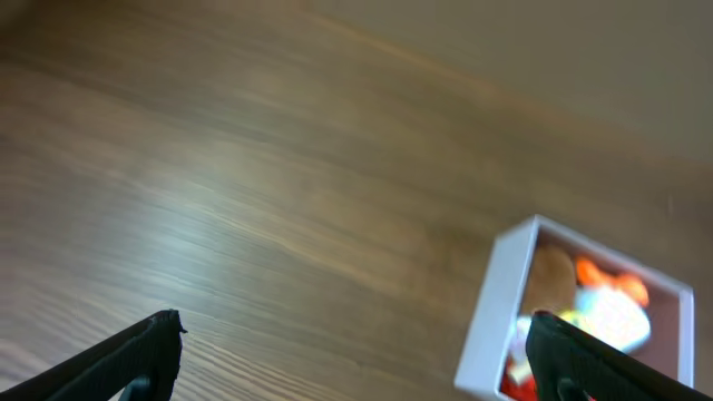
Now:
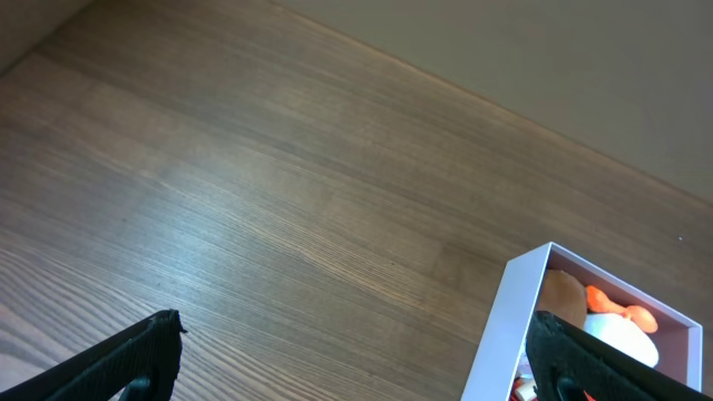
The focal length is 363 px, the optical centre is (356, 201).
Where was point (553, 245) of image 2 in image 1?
[540, 223]
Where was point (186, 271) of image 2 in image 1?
[163, 272]
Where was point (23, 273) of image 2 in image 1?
out of view
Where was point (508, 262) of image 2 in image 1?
[496, 241]
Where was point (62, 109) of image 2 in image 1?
[19, 111]
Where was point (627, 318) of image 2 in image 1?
[618, 289]
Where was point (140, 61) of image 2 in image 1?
[101, 55]
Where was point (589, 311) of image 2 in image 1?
[579, 284]
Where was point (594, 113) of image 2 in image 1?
[578, 81]
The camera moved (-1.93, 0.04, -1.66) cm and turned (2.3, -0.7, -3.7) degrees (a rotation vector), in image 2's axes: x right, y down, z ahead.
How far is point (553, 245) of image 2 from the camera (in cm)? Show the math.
Match in image 1: (540, 223)
Lens distortion: small
Corrected for the turn = (540, 223) rotated by (-2.3, 0.7, 3.7) degrees = (544, 250)
Shift in x = 544 - 553 = -9 px, too small to triangulate
Depth by eye ≈ 41.1 cm
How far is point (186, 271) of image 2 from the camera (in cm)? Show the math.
Match in image 1: (163, 272)
Lens distortion: small
Corrected for the turn = (163, 272) rotated by (-2.3, 0.7, 3.7) degrees = (162, 274)
Shift in x = 162 - 186 = -24 px
Pixels from centre = 162 - 356 = -194 px
Depth = (focal length * move right - pixels from centre * move ahead) / shift = (363 * (-1.93) - (-194) * (-1.66)) / (-24) = (-700.59 - 322.04) / (-24) = -1022.63 / (-24) = 42.6 cm
